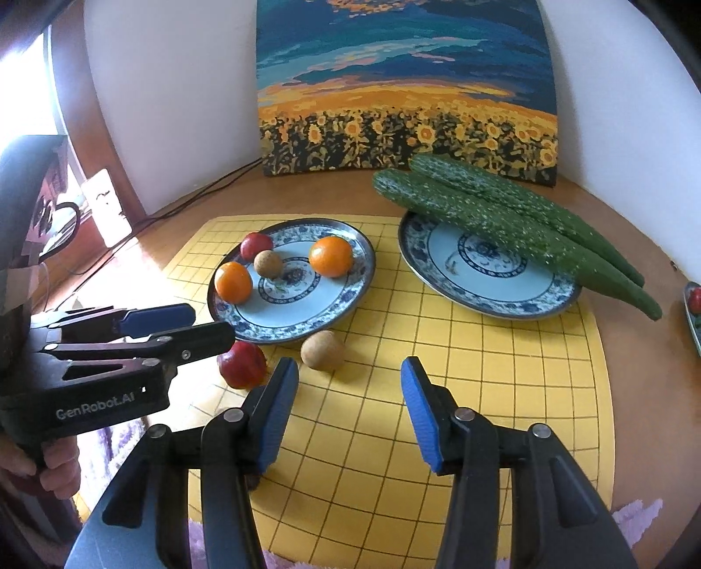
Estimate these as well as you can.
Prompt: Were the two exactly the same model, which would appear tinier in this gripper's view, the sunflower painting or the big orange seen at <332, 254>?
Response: the sunflower painting

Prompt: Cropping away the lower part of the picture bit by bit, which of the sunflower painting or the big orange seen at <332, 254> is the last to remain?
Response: the sunflower painting

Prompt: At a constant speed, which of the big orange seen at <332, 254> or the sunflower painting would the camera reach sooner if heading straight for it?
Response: the big orange

